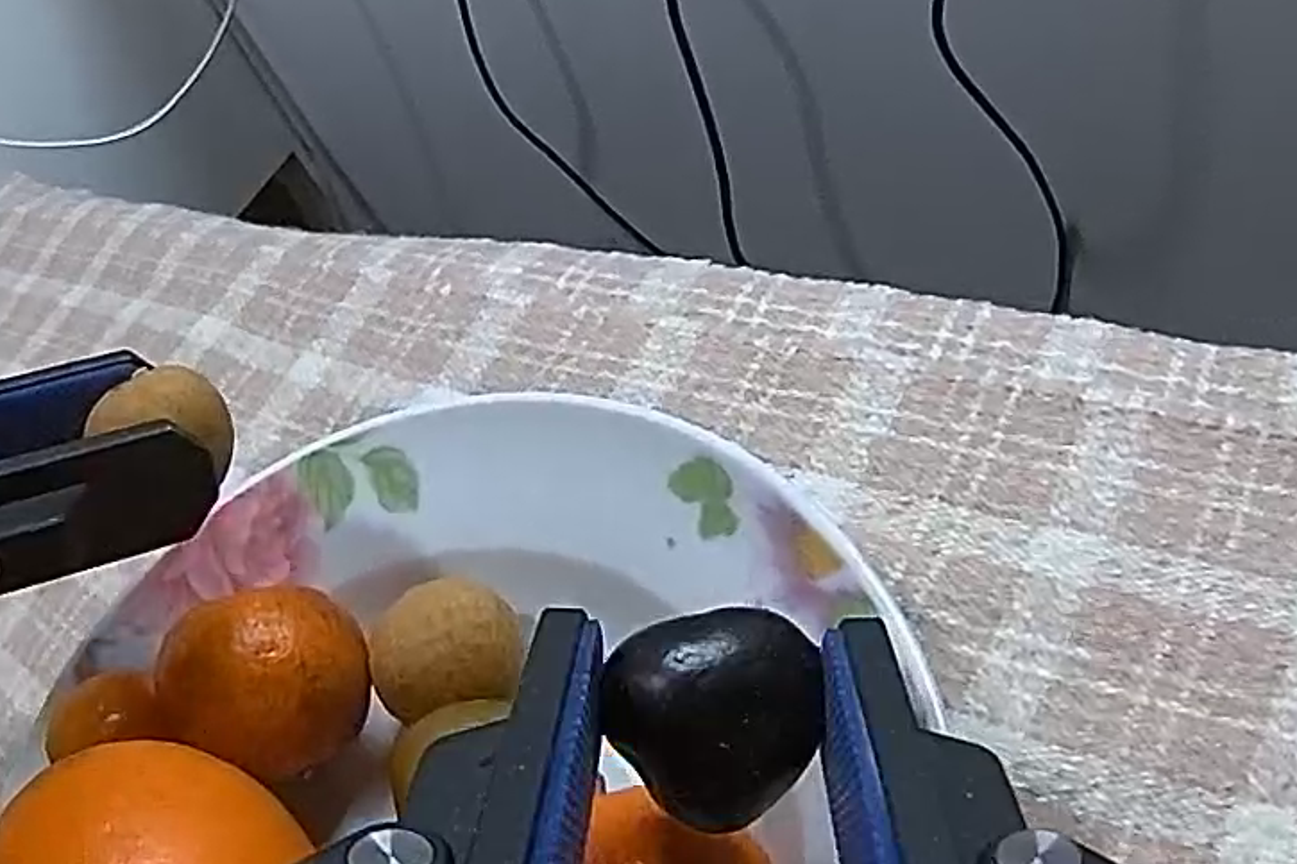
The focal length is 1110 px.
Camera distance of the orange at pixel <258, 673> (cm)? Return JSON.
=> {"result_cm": 16.4}
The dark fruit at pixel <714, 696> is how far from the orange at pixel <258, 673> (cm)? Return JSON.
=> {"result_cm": 9.0}
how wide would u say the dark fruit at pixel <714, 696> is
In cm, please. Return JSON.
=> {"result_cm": 2.4}
